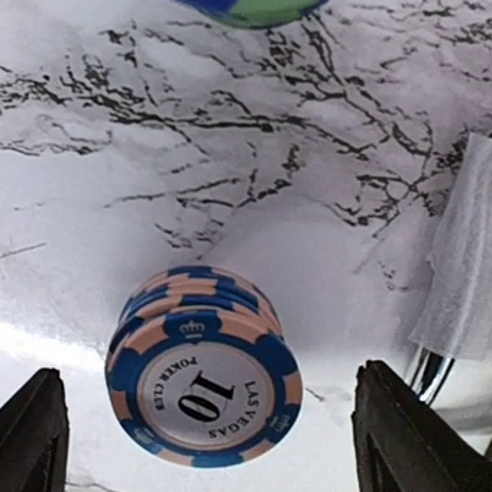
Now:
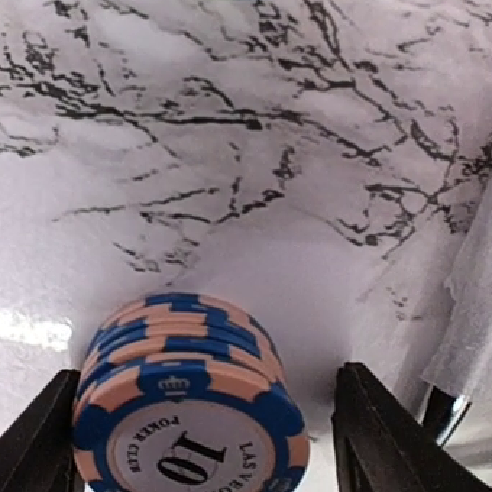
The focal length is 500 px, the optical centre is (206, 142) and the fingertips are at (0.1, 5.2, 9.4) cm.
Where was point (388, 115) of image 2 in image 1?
[373, 119]
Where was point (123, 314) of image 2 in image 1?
[151, 283]
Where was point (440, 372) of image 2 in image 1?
[425, 333]
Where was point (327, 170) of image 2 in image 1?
[326, 163]
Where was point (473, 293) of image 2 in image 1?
[448, 263]
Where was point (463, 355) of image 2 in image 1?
[443, 316]
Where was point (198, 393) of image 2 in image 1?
[211, 335]
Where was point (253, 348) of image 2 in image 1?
[254, 306]
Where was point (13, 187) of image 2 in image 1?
[73, 179]
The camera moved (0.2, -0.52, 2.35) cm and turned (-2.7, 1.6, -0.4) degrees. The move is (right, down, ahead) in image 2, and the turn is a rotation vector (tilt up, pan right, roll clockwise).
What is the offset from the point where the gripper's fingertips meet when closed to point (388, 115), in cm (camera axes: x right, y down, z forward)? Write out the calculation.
In image 1: (373, 119)
Lens distortion: small
Corrected for the turn = (373, 119) rotated by (2.7, -1.6, 0.4) degrees = (358, 97)
Shift in x = 358 − 388 = -30 px
Pixels from centre = 358 − 206 = 152 px
Depth = (focal length × move right − pixels from centre × move ahead) / shift = (500 × 0.2 − 152 × 2.35) / (-30) = (100 − 357.2) / (-30) = -257.2 / (-30) = 8.6 cm
Right of the camera ≈ 3.3 cm
Down from the camera ≈ -0.5 cm
Offset = (right, down, depth) − fingertips = (3.3, -0.5, 8.6) − (0.1, 5.2, 9.4) = (3.2, -5.7, -0.8) cm
If I closed now, would that point be between the fingertips? no
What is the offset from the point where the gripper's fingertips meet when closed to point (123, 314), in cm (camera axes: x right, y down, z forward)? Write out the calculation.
In image 1: (151, 283)
Lens distortion: noticeable, but triangulation still works here
Corrected for the turn = (151, 283) rotated by (2.7, -1.6, 0.4) degrees = (137, 258)
Shift in y = 258 − 314 = -56 px
Pixels from centre = 258 − 142 = 116 px
Depth = (focal length × move down − pixels from centre × move ahead) / shift = (500 × (-0.52) − 116 × 2.35) / (-56) = (-260 − 272.6) / (-56) = -532.6 / (-56) = 9.5 cm
Right of the camera ≈ -1.7 cm
Down from the camera ≈ 3.4 cm
Offset = (right, down, depth) − fingertips = (-1.7, 3.4, 9.5) − (0.1, 5.2, 9.4) = (-1.8, -1.8, 0.1) cm
If I closed now, would that point be between the fingertips? maybe
